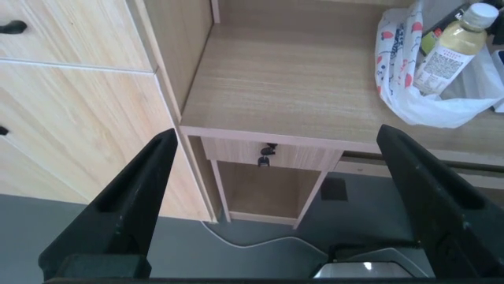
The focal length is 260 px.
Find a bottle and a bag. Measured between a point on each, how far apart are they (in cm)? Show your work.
Bottle: at (462, 39), depth ≈ 40.5 cm
Bag: at (473, 93), depth ≈ 44.1 cm
Offset across the image ≈ 9.0 cm
Depth offset = 44.1 - 40.5 = 3.6 cm
Total distance = √(offset across the image² + depth offset²) = √(9.0² + 3.6²) = 9.7 cm
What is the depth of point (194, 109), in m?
0.50
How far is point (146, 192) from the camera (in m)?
0.09
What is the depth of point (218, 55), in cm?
58.2
